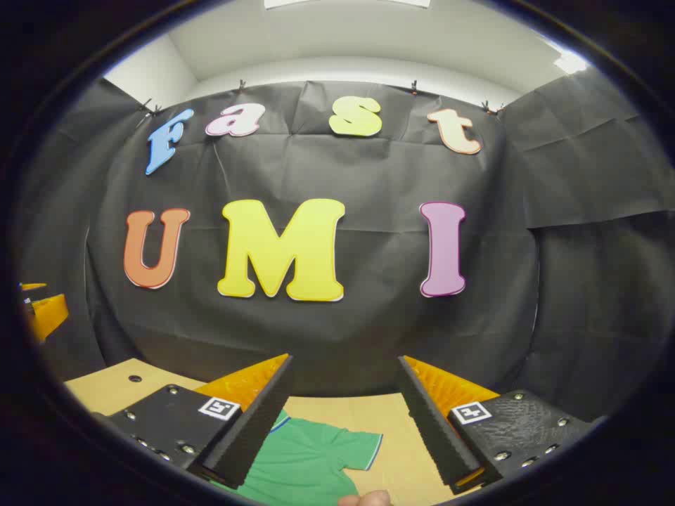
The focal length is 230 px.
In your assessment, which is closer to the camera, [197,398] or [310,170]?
[197,398]

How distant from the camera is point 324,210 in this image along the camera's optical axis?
0.641m

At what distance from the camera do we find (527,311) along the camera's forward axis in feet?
1.917

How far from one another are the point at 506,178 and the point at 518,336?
0.725 meters

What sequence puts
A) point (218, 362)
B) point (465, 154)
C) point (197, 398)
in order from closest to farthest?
point (197, 398) < point (218, 362) < point (465, 154)

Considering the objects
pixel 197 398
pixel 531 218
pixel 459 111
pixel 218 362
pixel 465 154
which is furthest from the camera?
pixel 459 111

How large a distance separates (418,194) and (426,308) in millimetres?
404

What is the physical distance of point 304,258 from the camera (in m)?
0.608

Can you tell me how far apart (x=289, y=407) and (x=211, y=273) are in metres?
0.491

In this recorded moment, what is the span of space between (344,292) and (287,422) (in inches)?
17.27

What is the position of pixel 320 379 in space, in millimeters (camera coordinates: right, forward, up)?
(-55, 554, -409)

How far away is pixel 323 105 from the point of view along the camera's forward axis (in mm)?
764

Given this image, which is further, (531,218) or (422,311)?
(531,218)

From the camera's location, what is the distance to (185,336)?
53.4 cm

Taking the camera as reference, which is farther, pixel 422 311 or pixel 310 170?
pixel 310 170

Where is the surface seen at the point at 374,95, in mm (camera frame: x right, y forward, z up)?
(157, 806, 842)

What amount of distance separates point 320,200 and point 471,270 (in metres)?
0.521

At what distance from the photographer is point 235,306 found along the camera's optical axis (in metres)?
0.571

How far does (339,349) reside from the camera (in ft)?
1.850

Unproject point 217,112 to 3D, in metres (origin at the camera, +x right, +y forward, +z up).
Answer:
(-0.541, 0.702, 0.702)

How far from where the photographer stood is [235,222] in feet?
2.039

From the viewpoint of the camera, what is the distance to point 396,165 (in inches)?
28.14

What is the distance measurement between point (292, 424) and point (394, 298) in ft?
1.577
